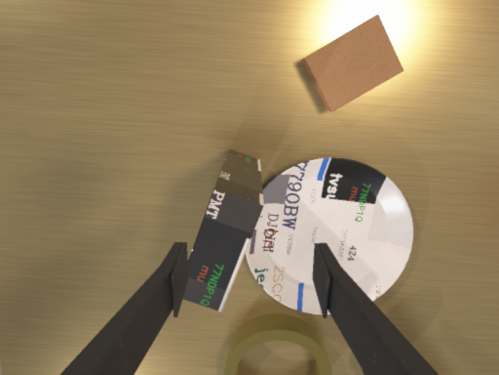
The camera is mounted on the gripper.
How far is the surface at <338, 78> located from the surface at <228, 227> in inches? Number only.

6

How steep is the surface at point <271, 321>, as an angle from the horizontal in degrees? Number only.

90

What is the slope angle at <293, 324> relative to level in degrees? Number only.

90

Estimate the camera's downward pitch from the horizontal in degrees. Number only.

75

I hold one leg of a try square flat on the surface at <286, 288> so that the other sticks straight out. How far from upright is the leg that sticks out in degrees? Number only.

34

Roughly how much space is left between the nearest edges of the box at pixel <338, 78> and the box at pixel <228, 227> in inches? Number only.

3

